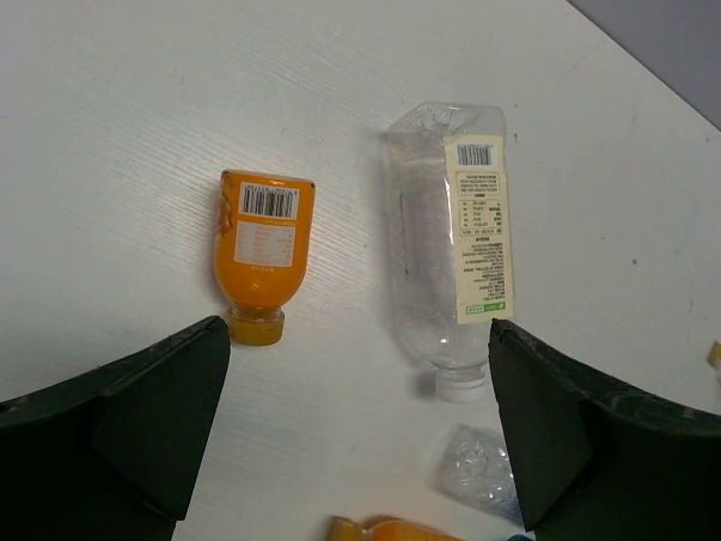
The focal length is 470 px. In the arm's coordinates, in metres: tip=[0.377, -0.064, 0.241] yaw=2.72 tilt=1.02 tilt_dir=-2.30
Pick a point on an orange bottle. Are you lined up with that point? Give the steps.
Orange bottle: at (391, 540)
Spot straight below the gripper: (247, 317)
Offset right in the image ≈ 0.110 m
Offset up in the image ≈ -0.170 m
Image right, in the arm's axes = (cos(yaw), sin(yaw)) = (cos(2.72), sin(2.72)) = (-0.912, 0.409)
Image up, in the arm's axes = (-sin(yaw), cos(yaw)) = (-0.409, -0.912)
Move = offset right * image right + offset up * image up = 0.110 * (-0.912, 0.409) + (-0.170) * (-0.409, -0.912) = (-0.031, 0.200) m
New position = tip + move = (0.377, -0.064) + (-0.031, 0.200) = (0.346, 0.136) m
Distance to move = sqrt((-0.031)^2 + 0.200^2) = 0.202 m
Lined up (within 0.02 m)? 0.202 >= 0.02, so no
